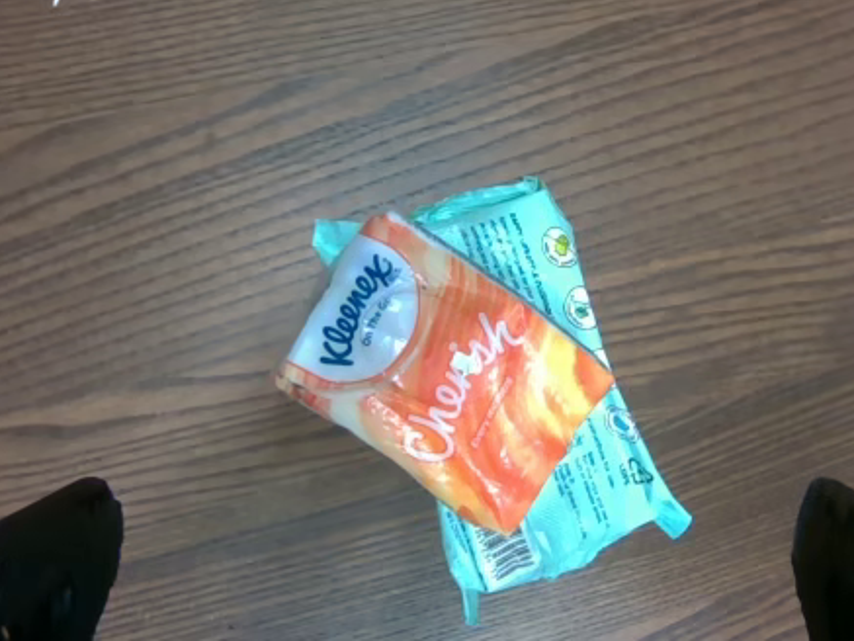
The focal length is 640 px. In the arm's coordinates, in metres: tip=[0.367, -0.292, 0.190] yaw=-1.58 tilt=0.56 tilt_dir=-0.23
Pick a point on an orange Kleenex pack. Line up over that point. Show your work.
Orange Kleenex pack: at (430, 360)
Going straight down, the gripper lands at: (409, 451)
Offset right in the image ≈ 0.005 m
Offset up in the image ≈ 0.022 m
Image right, in the arm's axes = (cos(yaw), sin(yaw)) = (cos(-1.58), sin(-1.58)) = (-0.009, -1.000)
Image up, in the arm's axes = (-sin(yaw), cos(yaw)) = (1.000, -0.009)
Move = offset right · image right + offset up · image up = 0.005 · (-0.009, -1.000) + 0.022 · (1.000, -0.009) = (0.022, -0.005) m
New position = tip + move = (0.367, -0.292) + (0.022, -0.005) = (0.389, -0.297) m
Length of the move = √(0.022² + (-0.005)²) = 0.023 m
Lined up before moving (within 0.02 m)? 0.023 ≥ 0.02, so no
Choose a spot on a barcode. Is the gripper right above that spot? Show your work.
Barcode: at (509, 554)
Going straight down, the gripper lands at: (409, 451)
Offset right in the image ≈ 0.032 m
Offset up in the image ≈ -0.036 m
Image right, in the arm's axes = (cos(yaw), sin(yaw)) = (cos(-1.58), sin(-1.58)) = (-0.009, -1.000)
Image up, in the arm's axes = (-sin(yaw), cos(yaw)) = (1.000, -0.009)
Move = offset right · image right + offset up · image up = 0.032 · (-0.009, -1.000) + (-0.036) · (1.000, -0.009) = (-0.036, -0.032) m
New position = tip + move = (0.367, -0.292) + (-0.036, -0.032) = (0.331, -0.324) m
Length of the move = √((-0.036)² + (-0.032)²) = 0.048 m
Lined up (within 0.02 m)? 0.048 ≥ 0.02, so no
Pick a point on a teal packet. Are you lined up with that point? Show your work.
Teal packet: at (499, 223)
Going straight down, the gripper lands at: (409, 451)
Offset right in the image ≈ 0.026 m
Offset up in the image ≈ 0.061 m
Image right, in the arm's axes = (cos(yaw), sin(yaw)) = (cos(-1.58), sin(-1.58)) = (-0.009, -1.000)
Image up, in the arm's axes = (-sin(yaw), cos(yaw)) = (1.000, -0.009)
Move = offset right · image right + offset up · image up = 0.026 · (-0.009, -1.000) + 0.061 · (1.000, -0.009) = (0.061, -0.027) m
New position = tip + move = (0.367, -0.292) + (0.061, -0.027) = (0.428, -0.319) m
Length of the move = √(0.061² + (-0.027)²) = 0.067 m
Lined up (within 0.02 m)? 0.067 ≥ 0.02, so no
